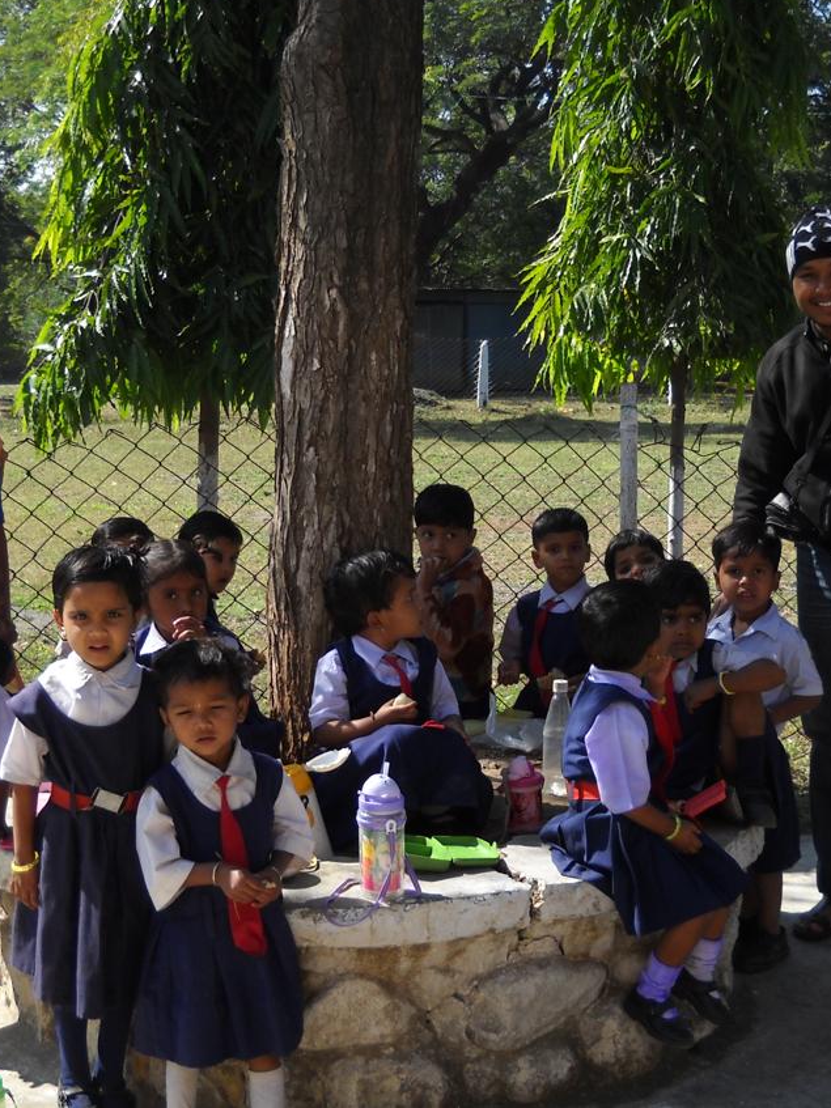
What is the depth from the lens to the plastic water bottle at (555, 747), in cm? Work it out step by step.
Opposite edges: (558, 677), (552, 799)
Actual size across the line of sight ≈ 32.8 cm
Size in pixels = √((558 − 552)² + (799 − 677)²) = 122 px
Focal length ≈ 1550 px
Distance from the camera = focal length × actual size ÷ size in pixels = 1550 × 32.8 ÷ 122 = 416.7 cm
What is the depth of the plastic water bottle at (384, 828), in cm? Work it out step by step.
Opposite edges: (381, 772), (380, 902)
Actual size across the line of sight ≈ 27.9 cm
Size in pixels = √((381 − 380)² + (902 − 772)²) = 130 px
Distance from the camera = focal length × actual size ÷ size in pixels = 1550 × 27.9 ÷ 130 = 332.7 cm
